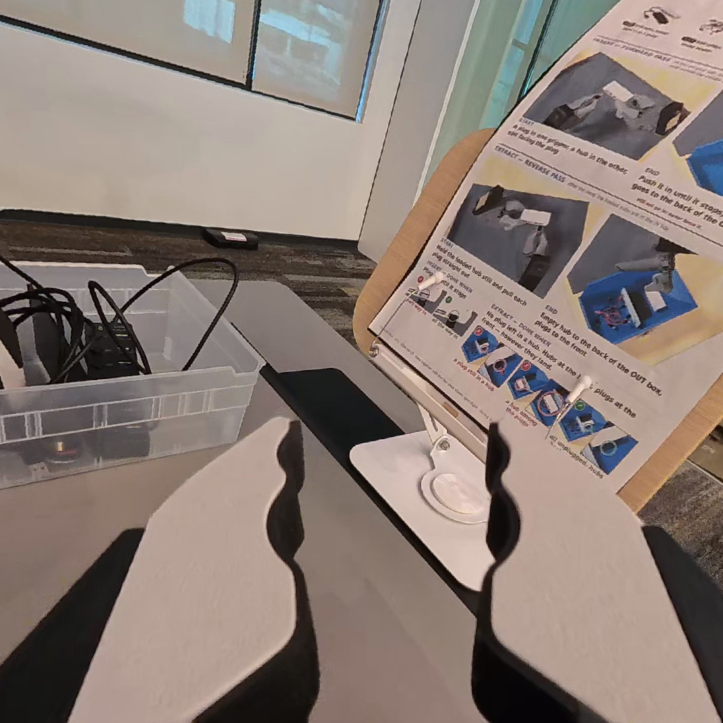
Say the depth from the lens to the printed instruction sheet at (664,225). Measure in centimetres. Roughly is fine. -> From the look of it, the printed instruction sheet at (664,225) is 40 cm from the camera.
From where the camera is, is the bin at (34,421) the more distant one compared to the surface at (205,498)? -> yes
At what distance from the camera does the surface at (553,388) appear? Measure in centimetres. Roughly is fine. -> The estimated depth of the surface at (553,388) from the camera is 42 cm.
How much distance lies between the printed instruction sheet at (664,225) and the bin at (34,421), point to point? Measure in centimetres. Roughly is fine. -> The distance of the printed instruction sheet at (664,225) from the bin at (34,421) is about 49 cm.
